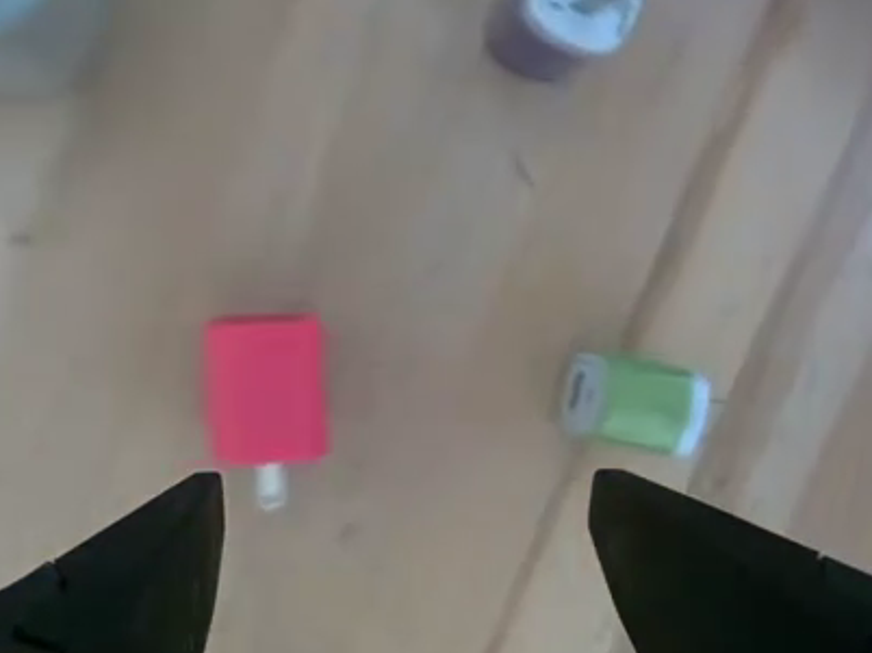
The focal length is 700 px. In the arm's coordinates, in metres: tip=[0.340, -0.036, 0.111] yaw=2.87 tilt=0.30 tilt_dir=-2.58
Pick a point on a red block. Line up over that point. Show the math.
Red block: at (263, 350)
Where the gripper would land: (315, 403)
Offset right in the image ≈ -0.013 m
Offset up in the image ≈ 0.015 m
Image right, in the arm's axes = (cos(yaw), sin(yaw)) = (cos(2.87), sin(2.87)) = (-0.963, 0.268)
Image up, in the arm's axes = (-sin(yaw), cos(yaw)) = (-0.268, -0.963)
Move = offset right * image right + offset up * image up = -0.013 * (-0.963, 0.268) + 0.015 * (-0.268, -0.963) = (0.008, -0.018) m
Goal = tip + move = (0.340, -0.036) + (0.008, -0.018) = (0.348, -0.054) m
Length of the move = sqrt(0.008^2 + (-0.018)^2) = 0.01970 m
Lined up to begin with (within 0.02 m)? 0.01970 < 0.02, so yes
